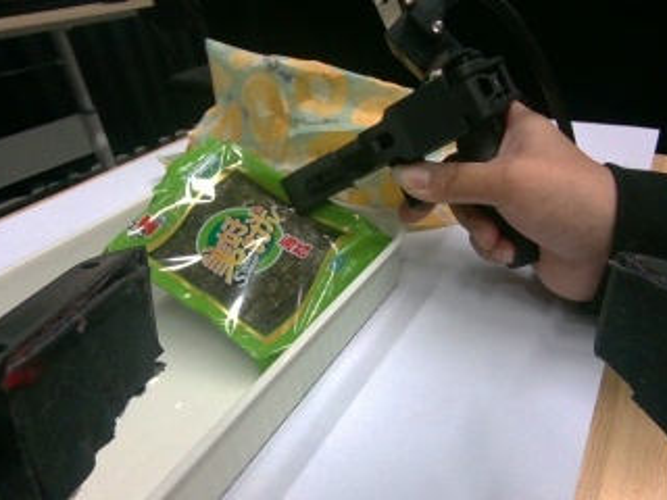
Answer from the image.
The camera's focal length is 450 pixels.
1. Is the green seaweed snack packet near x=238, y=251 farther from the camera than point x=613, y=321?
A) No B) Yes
B) Yes
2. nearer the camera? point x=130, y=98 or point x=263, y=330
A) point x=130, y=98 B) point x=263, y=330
B) point x=263, y=330
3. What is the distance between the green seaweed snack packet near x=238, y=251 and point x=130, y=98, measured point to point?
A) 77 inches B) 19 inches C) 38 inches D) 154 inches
A) 77 inches
